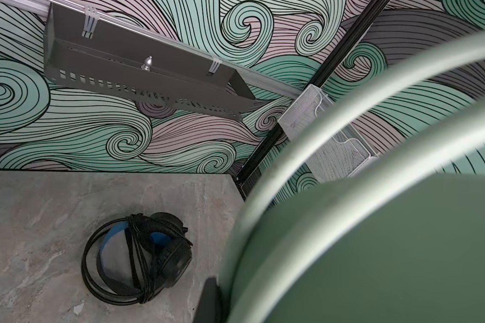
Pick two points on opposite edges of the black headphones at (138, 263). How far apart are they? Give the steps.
Actual span ≈ 18.0 cm
Endpoints: (124, 217), (149, 300)
Span in pixels = √((149 - 124)² + (300 - 217)²) = 87 px
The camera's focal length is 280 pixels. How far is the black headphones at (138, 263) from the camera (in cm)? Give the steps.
Distance from the camera = focal length × actual span / span in pixels = 280 × 18.0 / 87 = 57.9 cm
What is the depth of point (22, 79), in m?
0.552
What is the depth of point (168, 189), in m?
0.847
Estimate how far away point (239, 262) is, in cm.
8.0
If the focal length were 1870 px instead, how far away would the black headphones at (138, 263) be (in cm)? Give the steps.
Distance from the camera = focal length × actual span / span in pixels = 1870 × 18.0 / 87 = 386.9 cm
